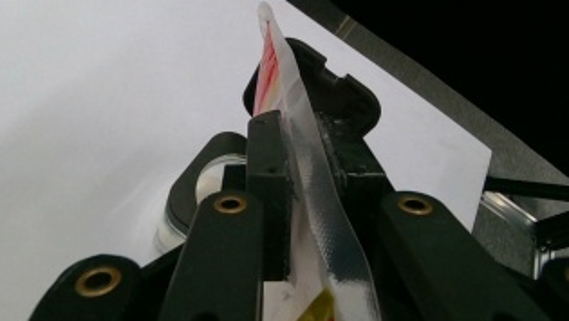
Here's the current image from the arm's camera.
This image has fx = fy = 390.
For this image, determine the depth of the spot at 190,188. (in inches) 9.1 inches.
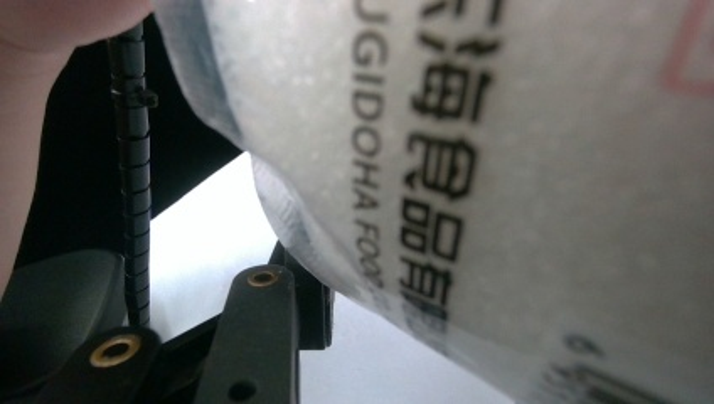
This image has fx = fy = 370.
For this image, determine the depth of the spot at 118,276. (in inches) 8.2 inches.
